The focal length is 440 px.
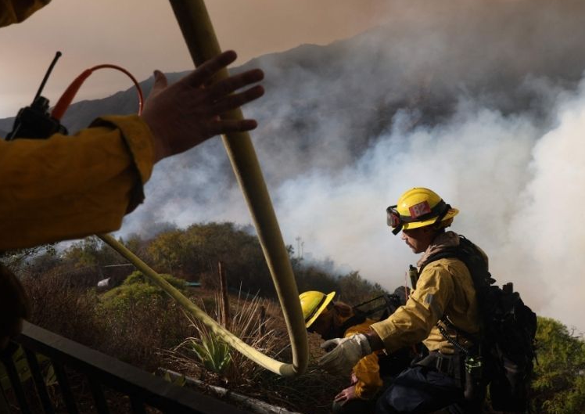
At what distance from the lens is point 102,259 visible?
11.3 m

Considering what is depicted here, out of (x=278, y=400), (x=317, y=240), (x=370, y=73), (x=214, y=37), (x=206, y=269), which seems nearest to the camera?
(x=214, y=37)

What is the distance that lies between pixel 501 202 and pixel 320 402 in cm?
851

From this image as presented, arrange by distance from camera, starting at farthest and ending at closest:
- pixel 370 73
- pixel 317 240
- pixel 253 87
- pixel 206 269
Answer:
pixel 370 73, pixel 317 240, pixel 206 269, pixel 253 87

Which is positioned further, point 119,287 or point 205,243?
point 205,243

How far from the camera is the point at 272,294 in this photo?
12.4 metres

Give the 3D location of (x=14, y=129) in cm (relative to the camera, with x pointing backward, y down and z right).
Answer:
(-90, -16, -56)

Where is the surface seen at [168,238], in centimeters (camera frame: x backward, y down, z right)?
(-1266, 89, -353)

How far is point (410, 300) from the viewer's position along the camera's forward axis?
2.83 meters

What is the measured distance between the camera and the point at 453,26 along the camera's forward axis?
1536 centimetres

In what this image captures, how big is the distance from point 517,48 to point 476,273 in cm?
1286

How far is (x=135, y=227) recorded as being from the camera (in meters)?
21.9

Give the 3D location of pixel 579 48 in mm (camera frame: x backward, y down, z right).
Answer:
(-11581, -4205, 7629)

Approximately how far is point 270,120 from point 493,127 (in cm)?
1193

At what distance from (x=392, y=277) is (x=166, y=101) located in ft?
43.5

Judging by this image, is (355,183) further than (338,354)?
Yes

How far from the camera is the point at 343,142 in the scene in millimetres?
18287

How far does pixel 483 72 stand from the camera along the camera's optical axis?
14.0 m

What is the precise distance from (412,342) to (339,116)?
57.6ft

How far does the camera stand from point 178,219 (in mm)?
21830

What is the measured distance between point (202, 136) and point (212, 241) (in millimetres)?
12212

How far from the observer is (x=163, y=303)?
7.25 metres

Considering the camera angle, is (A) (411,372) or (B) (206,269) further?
(B) (206,269)
